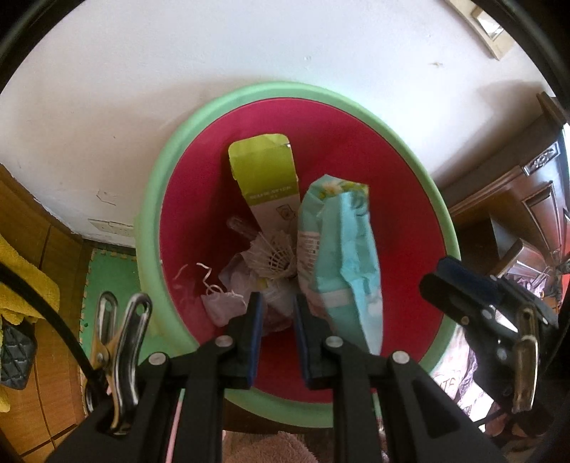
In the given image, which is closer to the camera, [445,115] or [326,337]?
[326,337]

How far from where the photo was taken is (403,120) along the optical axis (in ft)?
0.56

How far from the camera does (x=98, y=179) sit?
282 millimetres

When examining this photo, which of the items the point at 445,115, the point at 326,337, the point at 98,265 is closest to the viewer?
the point at 326,337

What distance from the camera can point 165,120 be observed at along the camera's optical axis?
18.8 cm

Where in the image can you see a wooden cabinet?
(516, 199)

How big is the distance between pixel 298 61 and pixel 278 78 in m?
0.02

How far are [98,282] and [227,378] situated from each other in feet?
3.25

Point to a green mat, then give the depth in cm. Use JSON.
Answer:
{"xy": [106, 274], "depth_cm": 70.7}

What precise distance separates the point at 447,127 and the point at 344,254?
0.20 metres

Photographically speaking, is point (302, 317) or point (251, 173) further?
point (251, 173)

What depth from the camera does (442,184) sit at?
0.827 ft

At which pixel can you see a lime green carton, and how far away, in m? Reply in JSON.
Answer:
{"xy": [262, 171], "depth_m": 0.174}

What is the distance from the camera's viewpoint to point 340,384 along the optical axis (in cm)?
5.4

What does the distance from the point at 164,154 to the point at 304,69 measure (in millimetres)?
130

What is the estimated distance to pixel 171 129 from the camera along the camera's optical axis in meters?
0.20

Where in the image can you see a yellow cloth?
(37, 281)

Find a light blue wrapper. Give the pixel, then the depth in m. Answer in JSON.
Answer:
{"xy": [341, 249], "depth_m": 0.115}

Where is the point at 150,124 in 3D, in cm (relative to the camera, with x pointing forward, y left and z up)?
(19.1, 14.6, 13.0)

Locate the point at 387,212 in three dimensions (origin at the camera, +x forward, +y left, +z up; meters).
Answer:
(0.200, -0.110, 0.026)

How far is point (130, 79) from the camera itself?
13.0cm

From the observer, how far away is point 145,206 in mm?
103

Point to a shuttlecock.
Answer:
(274, 255)
